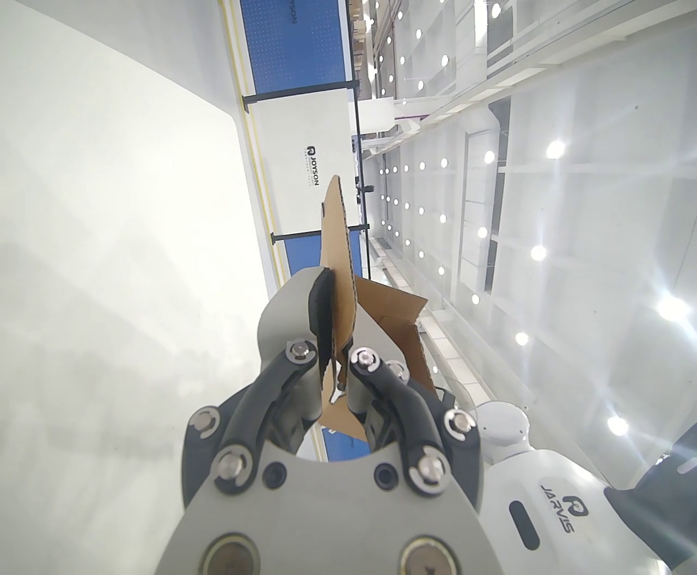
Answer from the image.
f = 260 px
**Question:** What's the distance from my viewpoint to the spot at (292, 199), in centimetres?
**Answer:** approximately 303.3 centimetres

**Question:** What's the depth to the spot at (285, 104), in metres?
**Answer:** approximately 2.652 metres

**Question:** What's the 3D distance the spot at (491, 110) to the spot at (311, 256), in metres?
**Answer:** approximately 4.585 metres

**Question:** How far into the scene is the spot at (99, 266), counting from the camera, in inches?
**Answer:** approximately 8.2 inches

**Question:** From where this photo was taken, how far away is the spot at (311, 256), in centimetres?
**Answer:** approximately 327.7 centimetres

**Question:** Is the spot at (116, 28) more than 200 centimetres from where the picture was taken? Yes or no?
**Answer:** no

